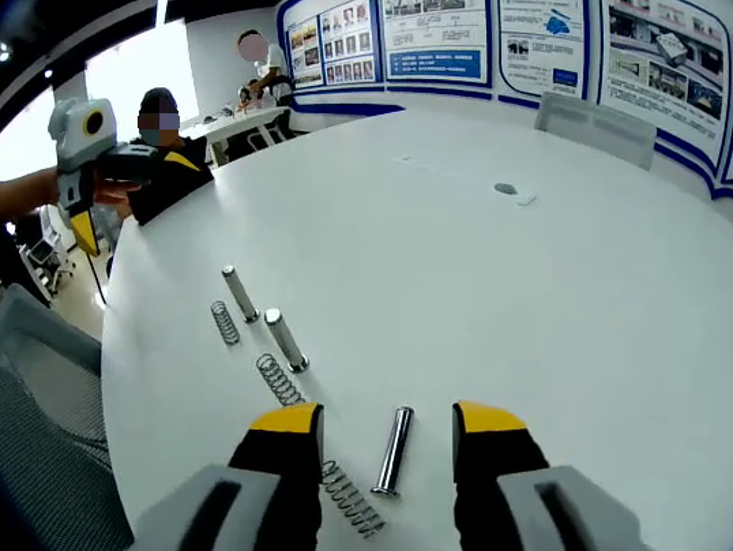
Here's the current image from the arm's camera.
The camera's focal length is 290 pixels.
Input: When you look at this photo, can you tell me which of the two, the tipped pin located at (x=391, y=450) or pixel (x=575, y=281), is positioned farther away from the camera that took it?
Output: Pixel (x=575, y=281)
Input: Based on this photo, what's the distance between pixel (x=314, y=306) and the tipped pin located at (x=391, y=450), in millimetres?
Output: 147 millimetres
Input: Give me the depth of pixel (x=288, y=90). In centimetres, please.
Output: 226.4 centimetres
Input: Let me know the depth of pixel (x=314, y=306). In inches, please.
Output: 10.1 inches
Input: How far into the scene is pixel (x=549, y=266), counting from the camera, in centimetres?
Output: 25.6 centimetres
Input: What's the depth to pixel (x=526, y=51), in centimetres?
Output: 131.6 centimetres
